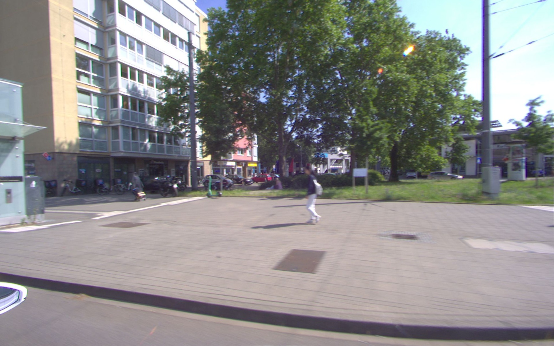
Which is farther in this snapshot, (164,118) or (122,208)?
(164,118)

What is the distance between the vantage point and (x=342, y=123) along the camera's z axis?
79.6 ft

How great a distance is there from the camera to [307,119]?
27748 millimetres

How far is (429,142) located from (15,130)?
1291 inches

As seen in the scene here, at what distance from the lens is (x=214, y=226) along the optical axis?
27.1ft

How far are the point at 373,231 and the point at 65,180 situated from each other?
79.5ft

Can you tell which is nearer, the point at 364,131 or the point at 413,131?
the point at 364,131

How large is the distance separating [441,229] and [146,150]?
27.1 meters

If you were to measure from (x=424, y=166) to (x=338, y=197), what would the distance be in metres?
24.4

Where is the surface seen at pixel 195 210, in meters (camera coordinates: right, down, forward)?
(-3.26, 1.23, 11.34)

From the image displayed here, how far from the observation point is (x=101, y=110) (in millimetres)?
25238

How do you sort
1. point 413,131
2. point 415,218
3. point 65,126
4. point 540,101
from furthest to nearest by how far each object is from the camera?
point 413,131, point 65,126, point 540,101, point 415,218

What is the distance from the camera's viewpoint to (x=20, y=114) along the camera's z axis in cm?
889

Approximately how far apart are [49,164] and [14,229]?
57.6 feet

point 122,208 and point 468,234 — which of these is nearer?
point 468,234

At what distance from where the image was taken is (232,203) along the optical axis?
42.2 feet

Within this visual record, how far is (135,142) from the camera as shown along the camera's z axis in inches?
1052

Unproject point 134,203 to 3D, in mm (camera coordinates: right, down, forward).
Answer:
(-7134, 1190, 14141)

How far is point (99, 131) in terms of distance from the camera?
24919mm

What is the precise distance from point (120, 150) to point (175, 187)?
42.1 ft

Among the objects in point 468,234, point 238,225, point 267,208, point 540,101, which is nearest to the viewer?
point 468,234

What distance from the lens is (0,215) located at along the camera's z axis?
833 cm

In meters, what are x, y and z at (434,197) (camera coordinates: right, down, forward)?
(7.10, 0.85, 12.80)
